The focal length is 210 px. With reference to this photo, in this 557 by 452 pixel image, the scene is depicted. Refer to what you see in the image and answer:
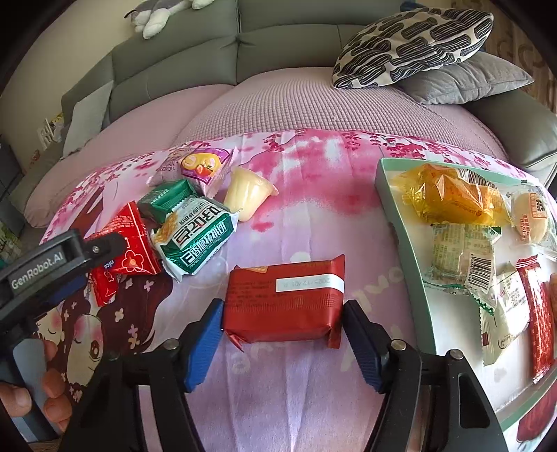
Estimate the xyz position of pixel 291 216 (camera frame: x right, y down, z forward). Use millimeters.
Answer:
(8, -24, 174)

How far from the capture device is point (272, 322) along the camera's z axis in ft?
0.335

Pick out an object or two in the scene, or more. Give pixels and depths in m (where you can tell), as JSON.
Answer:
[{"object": "plush toy", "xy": [156, 14]}, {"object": "red brick-shaped pack", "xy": [284, 299], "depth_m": 0.108}, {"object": "grey sectional sofa", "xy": [279, 38]}]

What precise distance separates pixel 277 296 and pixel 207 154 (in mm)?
158

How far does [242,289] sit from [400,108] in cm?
38.0

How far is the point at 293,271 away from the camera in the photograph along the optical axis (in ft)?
0.379

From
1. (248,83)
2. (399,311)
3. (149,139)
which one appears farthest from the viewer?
(248,83)

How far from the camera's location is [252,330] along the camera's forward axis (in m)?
0.102

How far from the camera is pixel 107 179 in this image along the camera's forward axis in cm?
26.7

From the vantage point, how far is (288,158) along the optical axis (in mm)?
217

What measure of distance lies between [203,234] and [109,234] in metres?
0.074

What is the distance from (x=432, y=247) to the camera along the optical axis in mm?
119

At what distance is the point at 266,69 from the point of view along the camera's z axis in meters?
0.595

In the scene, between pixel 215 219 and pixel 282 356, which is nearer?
pixel 282 356

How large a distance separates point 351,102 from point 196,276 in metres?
0.350

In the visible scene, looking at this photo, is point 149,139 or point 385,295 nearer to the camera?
point 385,295

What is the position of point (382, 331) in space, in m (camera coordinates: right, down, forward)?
(0.043, 0.037, 0.080)

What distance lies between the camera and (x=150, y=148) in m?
0.363
